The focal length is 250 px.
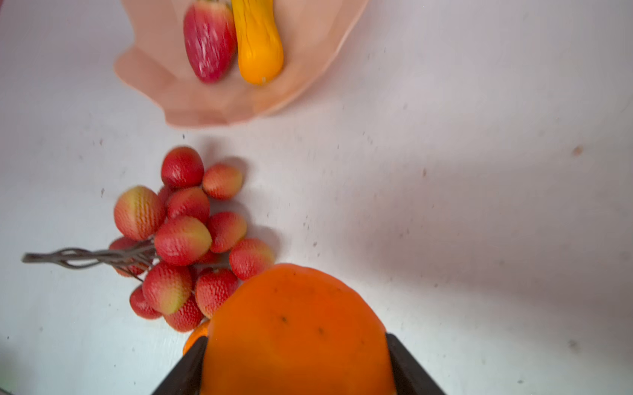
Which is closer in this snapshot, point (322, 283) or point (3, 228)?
point (322, 283)

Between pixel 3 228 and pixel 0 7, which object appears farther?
pixel 0 7

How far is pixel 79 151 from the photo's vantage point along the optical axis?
0.998ft

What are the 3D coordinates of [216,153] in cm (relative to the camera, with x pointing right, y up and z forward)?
(-11.0, 4.5, 26.9)

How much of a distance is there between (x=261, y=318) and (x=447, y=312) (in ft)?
0.611

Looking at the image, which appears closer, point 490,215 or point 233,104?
point 490,215

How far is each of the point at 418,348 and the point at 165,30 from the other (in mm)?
382

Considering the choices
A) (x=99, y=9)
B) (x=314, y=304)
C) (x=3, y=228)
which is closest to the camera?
(x=314, y=304)

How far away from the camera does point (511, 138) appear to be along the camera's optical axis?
22.7 cm

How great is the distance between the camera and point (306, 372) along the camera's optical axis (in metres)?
0.068

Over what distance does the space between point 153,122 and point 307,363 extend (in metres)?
0.324

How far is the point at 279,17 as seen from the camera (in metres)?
0.276

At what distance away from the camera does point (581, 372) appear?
19.1cm

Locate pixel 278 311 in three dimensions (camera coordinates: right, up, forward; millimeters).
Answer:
(-12, -34, 78)

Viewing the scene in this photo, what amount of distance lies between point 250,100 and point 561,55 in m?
0.268

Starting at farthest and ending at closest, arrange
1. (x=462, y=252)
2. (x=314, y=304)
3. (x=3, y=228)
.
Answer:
(x=3, y=228) → (x=462, y=252) → (x=314, y=304)

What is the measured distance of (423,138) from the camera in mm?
238

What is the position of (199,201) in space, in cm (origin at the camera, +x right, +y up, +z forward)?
(-10.3, -0.4, 21.1)

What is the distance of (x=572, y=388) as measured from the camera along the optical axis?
0.190 m

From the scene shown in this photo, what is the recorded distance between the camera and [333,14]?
238 millimetres

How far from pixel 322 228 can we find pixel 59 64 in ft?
1.469

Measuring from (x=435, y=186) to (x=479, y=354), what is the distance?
0.411ft

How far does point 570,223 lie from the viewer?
209mm
